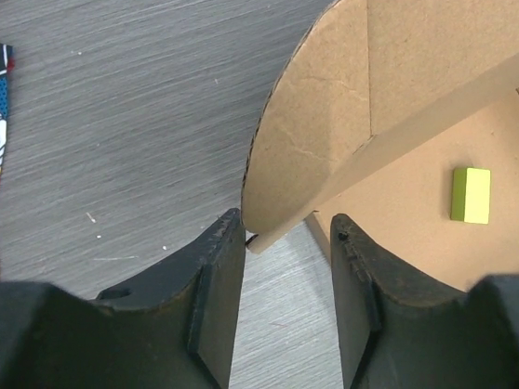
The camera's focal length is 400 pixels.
(1) Which side of the frame, right or left, holds the cardboard at <464, 17>?
Solution: Right.
(2) A crop window starts centred on the image; to move it farther from the cardboard at <464, 17>, should it slide left or right?
Solution: Left.
